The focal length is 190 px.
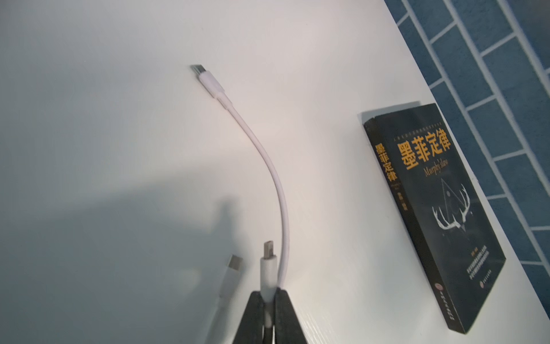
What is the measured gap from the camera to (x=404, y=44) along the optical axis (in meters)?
0.285

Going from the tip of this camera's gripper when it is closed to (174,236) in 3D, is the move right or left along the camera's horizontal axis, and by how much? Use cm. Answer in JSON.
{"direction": "left", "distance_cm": 5.0}

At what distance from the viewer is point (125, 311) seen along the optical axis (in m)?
0.086

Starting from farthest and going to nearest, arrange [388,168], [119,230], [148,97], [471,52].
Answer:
[471,52] → [388,168] → [148,97] → [119,230]

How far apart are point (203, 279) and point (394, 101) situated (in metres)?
0.273

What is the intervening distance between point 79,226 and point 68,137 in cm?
4.1

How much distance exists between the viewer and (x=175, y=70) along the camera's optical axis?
124 mm

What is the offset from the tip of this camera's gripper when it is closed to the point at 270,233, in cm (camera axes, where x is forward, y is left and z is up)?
(2.9, 0.0, 1.7)

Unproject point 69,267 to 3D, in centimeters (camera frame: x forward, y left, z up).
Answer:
(8.2, 8.6, -3.5)

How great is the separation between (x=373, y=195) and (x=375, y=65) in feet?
0.527

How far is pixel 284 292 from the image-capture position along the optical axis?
0.089 m

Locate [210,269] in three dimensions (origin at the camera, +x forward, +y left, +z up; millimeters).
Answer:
(104, 32, -46)

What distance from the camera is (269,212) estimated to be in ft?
0.420

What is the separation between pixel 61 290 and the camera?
0.079m

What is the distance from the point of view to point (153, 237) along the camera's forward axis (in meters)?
0.097

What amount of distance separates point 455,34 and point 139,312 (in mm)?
485

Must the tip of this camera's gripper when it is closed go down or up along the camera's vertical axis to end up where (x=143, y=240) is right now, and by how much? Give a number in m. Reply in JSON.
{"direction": "up", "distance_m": 0.022}

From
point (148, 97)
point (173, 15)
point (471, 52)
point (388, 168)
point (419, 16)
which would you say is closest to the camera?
point (148, 97)

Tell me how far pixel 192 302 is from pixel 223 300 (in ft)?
0.050

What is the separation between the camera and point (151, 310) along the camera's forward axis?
90 millimetres

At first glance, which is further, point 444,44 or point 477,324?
point 444,44

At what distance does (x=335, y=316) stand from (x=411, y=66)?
0.324 metres

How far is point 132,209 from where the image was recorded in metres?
0.096

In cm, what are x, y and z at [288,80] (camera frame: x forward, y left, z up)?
(16.7, -1.5, 8.0)

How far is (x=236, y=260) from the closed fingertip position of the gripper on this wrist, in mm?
26

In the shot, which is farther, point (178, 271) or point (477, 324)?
point (477, 324)

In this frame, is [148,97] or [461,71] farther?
[461,71]
